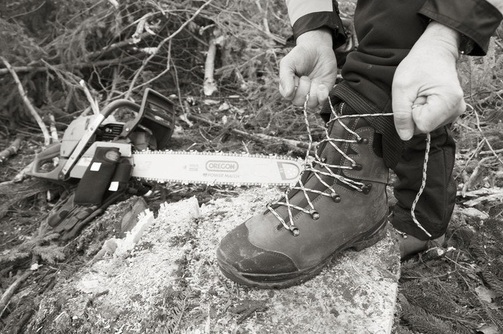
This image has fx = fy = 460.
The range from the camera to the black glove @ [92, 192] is 104 centimetres.
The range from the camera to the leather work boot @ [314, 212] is 69 centimetres.
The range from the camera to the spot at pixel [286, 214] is 70 centimetres.
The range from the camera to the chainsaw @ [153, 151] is 114 centimetres.
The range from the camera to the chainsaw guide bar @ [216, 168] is 108 centimetres.
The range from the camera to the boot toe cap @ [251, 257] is 68 centimetres.
